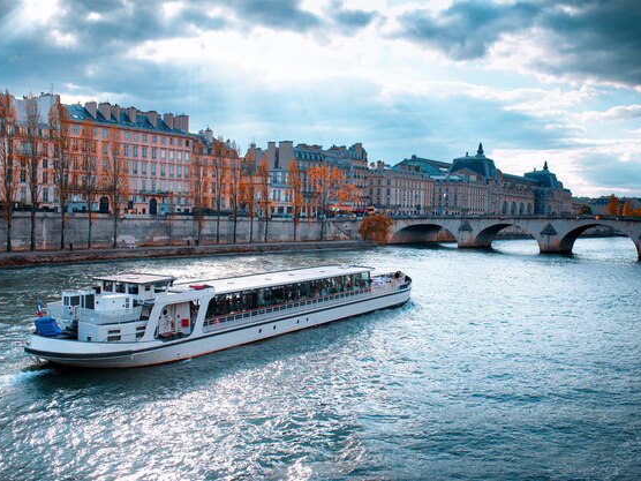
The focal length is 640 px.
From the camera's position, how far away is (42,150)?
7285 cm

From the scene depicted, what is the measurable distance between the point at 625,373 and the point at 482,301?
702 inches

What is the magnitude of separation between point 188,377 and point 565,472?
1403 cm

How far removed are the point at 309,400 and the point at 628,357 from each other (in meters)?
16.9

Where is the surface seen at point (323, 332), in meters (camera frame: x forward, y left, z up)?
(34.22, -0.16, -4.96)

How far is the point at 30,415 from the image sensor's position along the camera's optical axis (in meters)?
20.4

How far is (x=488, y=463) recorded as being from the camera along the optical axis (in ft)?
60.6

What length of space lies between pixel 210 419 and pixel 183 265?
1528 inches

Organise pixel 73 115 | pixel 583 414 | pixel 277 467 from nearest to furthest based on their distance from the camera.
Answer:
1. pixel 277 467
2. pixel 583 414
3. pixel 73 115

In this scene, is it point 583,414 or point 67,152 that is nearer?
point 583,414

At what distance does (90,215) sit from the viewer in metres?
63.7

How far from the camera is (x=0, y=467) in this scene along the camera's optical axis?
55.7 feet

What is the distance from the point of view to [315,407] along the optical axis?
2216 centimetres

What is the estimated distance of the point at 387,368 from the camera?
89.5 feet

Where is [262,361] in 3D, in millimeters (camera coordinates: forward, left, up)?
(27696, 2529, -5265)

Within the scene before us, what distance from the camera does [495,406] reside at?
23.0 meters

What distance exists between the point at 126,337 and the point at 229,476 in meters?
10.5

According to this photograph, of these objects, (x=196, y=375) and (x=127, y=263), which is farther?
(x=127, y=263)

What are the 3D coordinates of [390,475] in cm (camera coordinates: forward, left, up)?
(1744, -192, -646)

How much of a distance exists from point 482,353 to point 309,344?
329 inches

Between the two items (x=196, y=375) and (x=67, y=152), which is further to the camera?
(x=67, y=152)

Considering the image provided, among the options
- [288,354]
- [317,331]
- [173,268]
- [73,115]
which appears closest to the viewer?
[288,354]

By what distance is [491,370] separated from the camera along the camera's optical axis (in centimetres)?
2749
